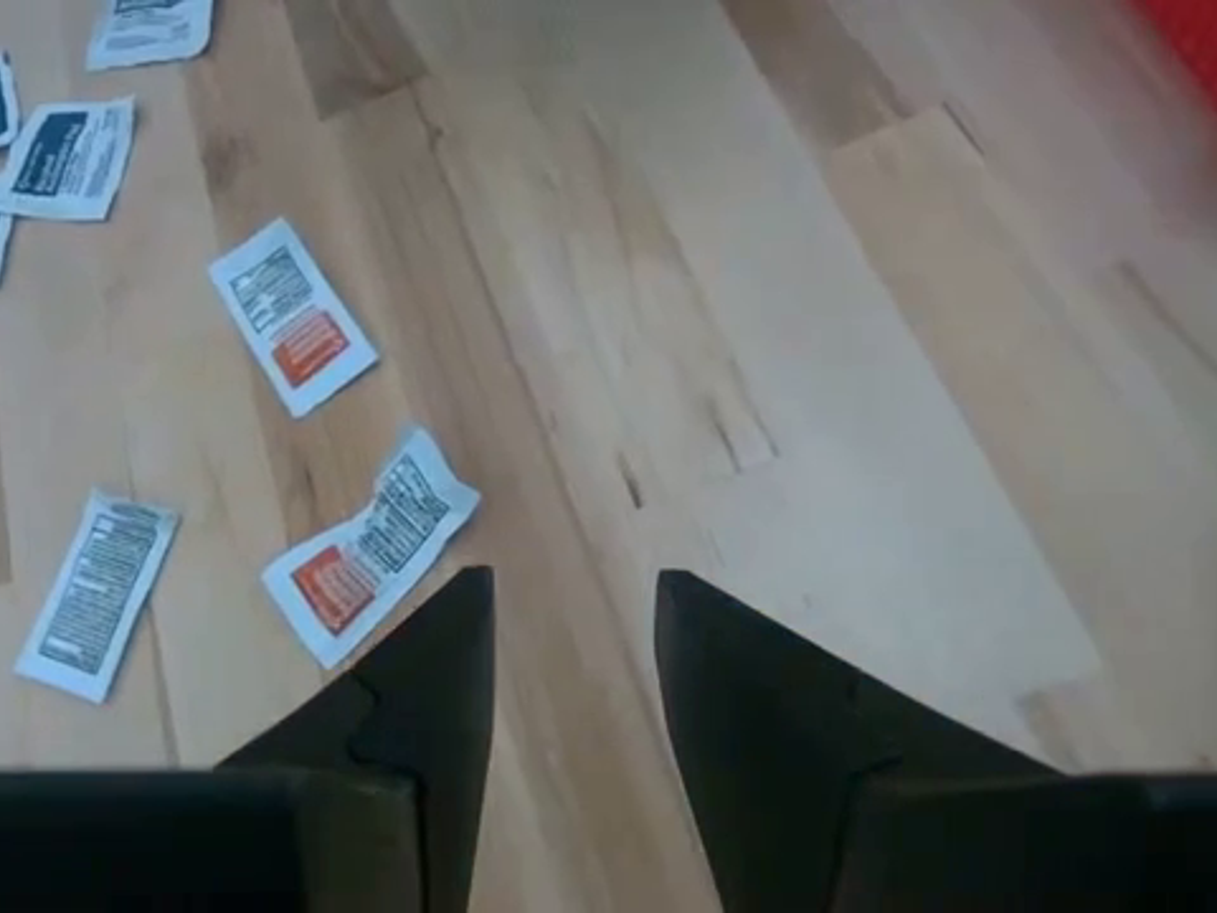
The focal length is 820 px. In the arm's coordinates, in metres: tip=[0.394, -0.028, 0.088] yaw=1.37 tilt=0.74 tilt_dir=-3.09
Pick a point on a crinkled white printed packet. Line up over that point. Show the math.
Crinkled white printed packet: at (77, 642)
Where the gripper would land: (631, 672)
Gap right in the picture ~ -0.155 m
Gap up in the picture ~ 0.010 m
Picture right, in the arm's axes = (cos(yaw), sin(yaw)) = (cos(1.37), sin(1.37)) = (0.199, 0.980)
Picture up, in the arm's axes = (-sin(yaw), cos(yaw)) = (-0.980, 0.199)
Move = gap right * picture right + gap up * picture up = -0.155 * (0.199, 0.980) + 0.010 * (-0.980, 0.199) = (-0.041, -0.150) m
Goal = tip + move = (0.394, -0.028) + (-0.041, -0.150) = (0.353, -0.178) m
Distance to move = sqrt((-0.041)**2 + (-0.150)**2) = 0.156 m
Lined up before the move (within 0.02 m)? 0.156 >= 0.02, so no
